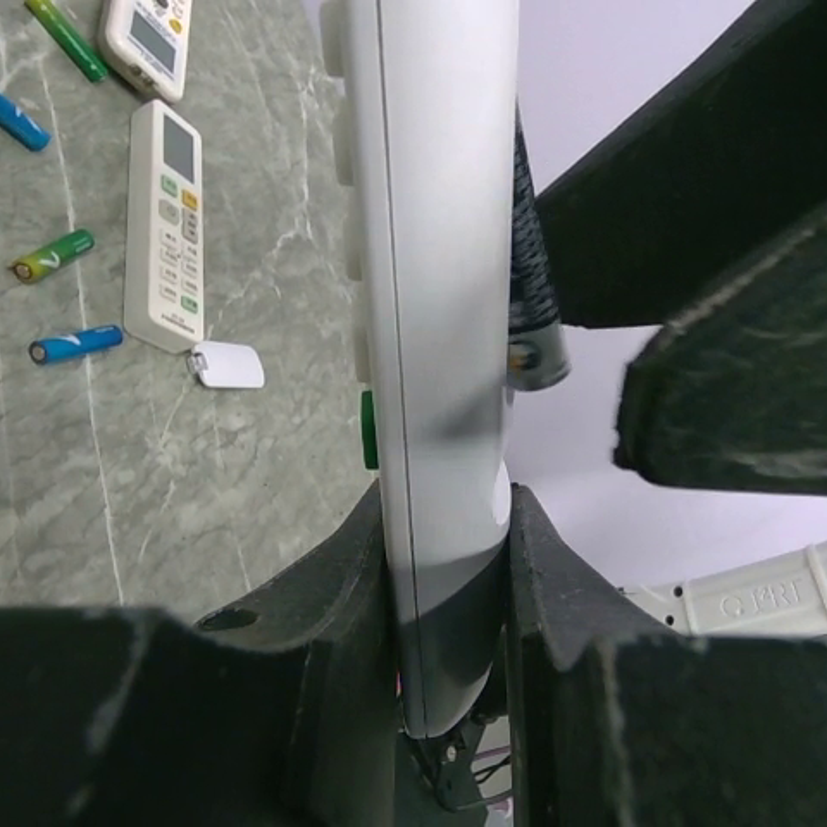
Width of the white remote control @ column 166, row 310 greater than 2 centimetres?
yes
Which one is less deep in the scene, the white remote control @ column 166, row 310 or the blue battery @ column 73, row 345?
the blue battery
